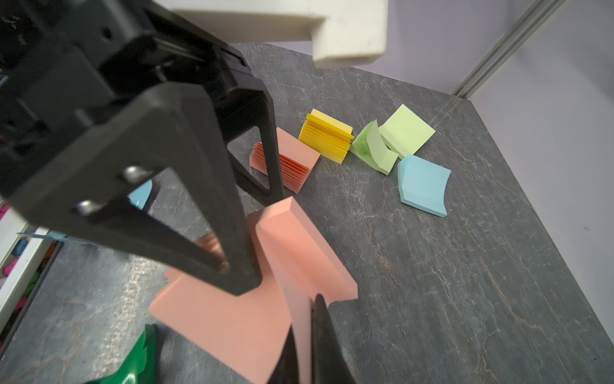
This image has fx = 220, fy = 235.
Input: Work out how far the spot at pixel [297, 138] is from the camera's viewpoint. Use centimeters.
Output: 34.2 centimeters
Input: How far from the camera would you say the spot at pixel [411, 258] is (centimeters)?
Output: 29.3 centimeters
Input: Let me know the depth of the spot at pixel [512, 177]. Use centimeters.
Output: 45.6 centimeters
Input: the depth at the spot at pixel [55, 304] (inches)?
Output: 7.1 inches
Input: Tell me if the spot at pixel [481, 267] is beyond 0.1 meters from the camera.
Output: Yes
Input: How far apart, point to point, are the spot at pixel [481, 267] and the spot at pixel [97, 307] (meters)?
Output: 0.457 meters
